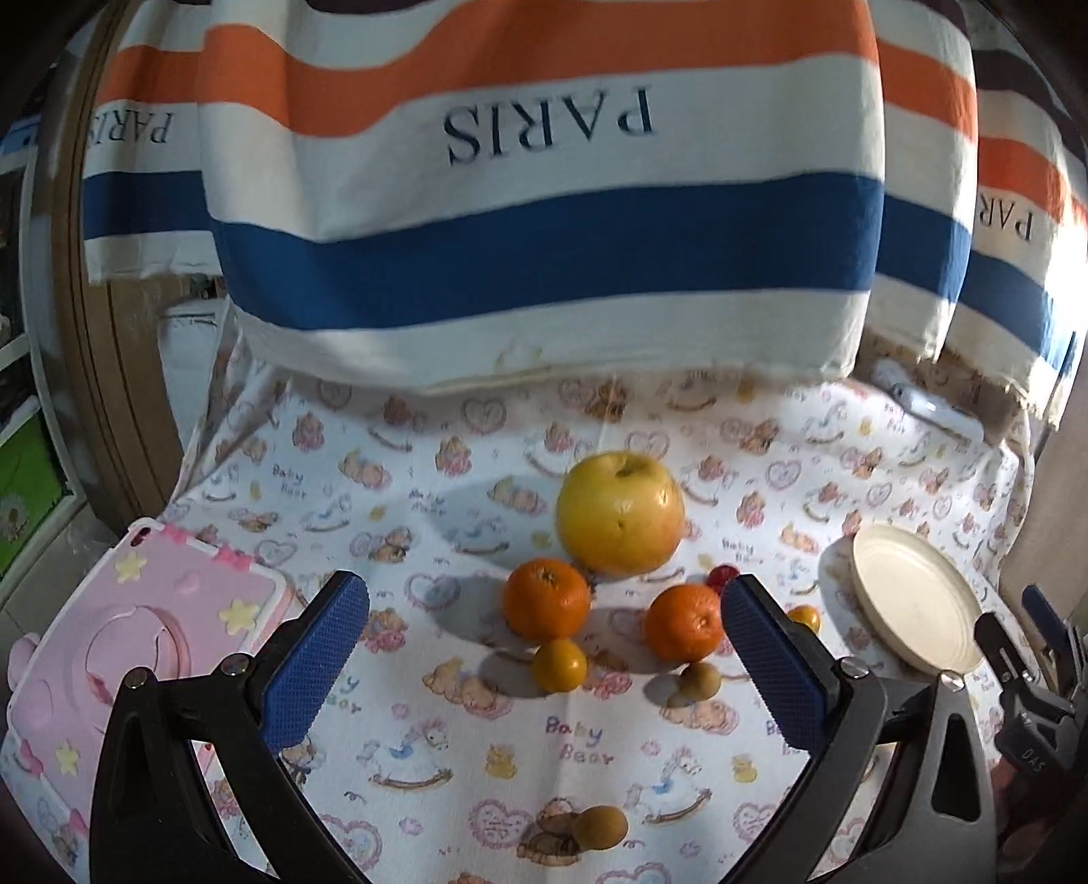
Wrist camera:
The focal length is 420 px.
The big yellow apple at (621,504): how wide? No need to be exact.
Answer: 8 centimetres.
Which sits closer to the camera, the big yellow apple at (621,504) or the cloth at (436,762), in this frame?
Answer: The cloth.
